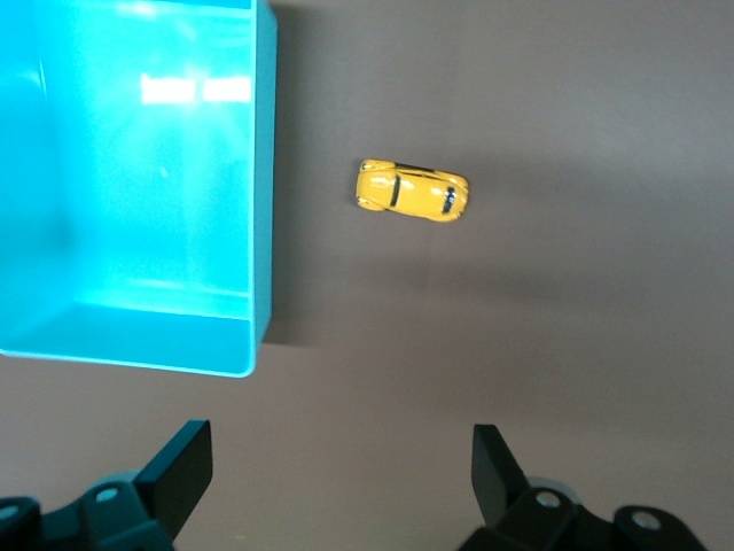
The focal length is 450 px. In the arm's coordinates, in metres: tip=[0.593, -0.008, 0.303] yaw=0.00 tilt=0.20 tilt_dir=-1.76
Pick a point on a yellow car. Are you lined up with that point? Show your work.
Yellow car: pixel (429, 194)
Where the gripper would land: (371, 257)
Offset right in the image ≈ 0.055 m
Offset up in the image ≈ 0.067 m
Image right, in the arm's axes = (cos(yaw), sin(yaw)) = (cos(0.00), sin(0.00)) = (1.000, 0.000)
Image up, in the arm's axes = (-sin(yaw), cos(yaw)) = (0.000, 1.000)
Move = offset right × image right + offset up × image up = 0.055 × (1.000, 0.000) + 0.067 × (0.000, 1.000) = (0.055, 0.067) m
Goal = tip + move = (0.593, -0.008) + (0.055, 0.067) = (0.648, 0.059) m
Length of the move = √(0.055² + 0.067²) = 0.087 m
Lined up (within 0.02 m)? 0.087 ≥ 0.02, so no
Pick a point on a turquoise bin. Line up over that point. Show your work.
Turquoise bin: pixel (139, 103)
Where the gripper would land: (371, 257)
Offset right in the image ≈ -0.215 m
Offset up in the image ≈ 0.153 m
Image right, in the arm's axes = (cos(yaw), sin(yaw)) = (cos(0.00), sin(0.00)) = (1.000, 0.000)
Image up, in the arm's axes = (-sin(yaw), cos(yaw)) = (0.000, 1.000)
Move = offset right × image right + offset up × image up = -0.215 × (1.000, 0.000) + 0.153 × (0.000, 1.000) = (-0.215, 0.153) m
Goal = tip + move = (0.593, -0.008) + (-0.215, 0.153) = (0.378, 0.145) m
Length of the move = √((-0.215)² + 0.153²) = 0.264 m
Lined up to begin with (within 0.02 m)? 0.264 ≥ 0.02, so no
